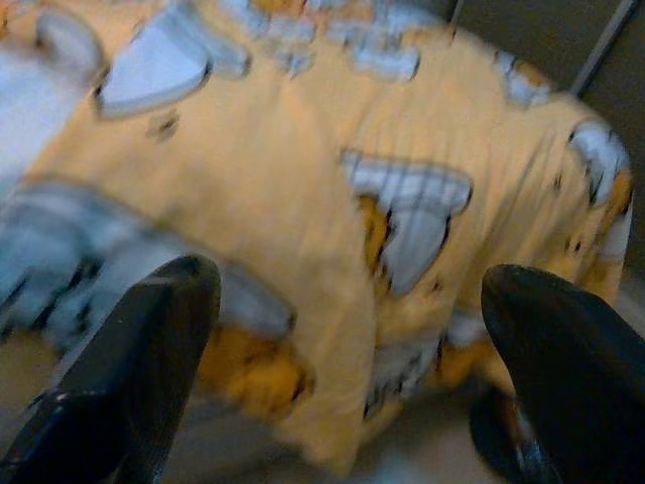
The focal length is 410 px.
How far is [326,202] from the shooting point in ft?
1.211

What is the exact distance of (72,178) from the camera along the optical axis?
1.048ft

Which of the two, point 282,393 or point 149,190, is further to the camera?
point 282,393

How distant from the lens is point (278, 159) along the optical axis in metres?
0.359

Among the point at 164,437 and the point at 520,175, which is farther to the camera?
the point at 520,175

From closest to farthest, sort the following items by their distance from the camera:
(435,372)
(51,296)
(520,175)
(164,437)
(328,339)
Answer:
(164,437) < (51,296) < (328,339) < (520,175) < (435,372)

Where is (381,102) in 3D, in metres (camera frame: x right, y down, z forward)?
(0.072, -0.164, 0.489)

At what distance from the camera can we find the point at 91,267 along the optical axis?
1.057 ft

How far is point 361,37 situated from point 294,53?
0.167 metres

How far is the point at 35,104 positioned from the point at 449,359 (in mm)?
597

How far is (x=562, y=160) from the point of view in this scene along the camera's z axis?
20.47 inches

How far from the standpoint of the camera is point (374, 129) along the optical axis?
0.449 m

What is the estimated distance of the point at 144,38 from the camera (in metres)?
0.378

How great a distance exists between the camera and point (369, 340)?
1.373 ft

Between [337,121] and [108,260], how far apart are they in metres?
0.260

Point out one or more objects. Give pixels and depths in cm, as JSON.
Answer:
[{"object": "hanging blanket", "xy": [301, 252], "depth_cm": 36.3}]

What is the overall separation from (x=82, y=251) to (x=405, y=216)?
0.302 meters

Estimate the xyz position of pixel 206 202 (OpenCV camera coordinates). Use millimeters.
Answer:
(-95, -31, 337)
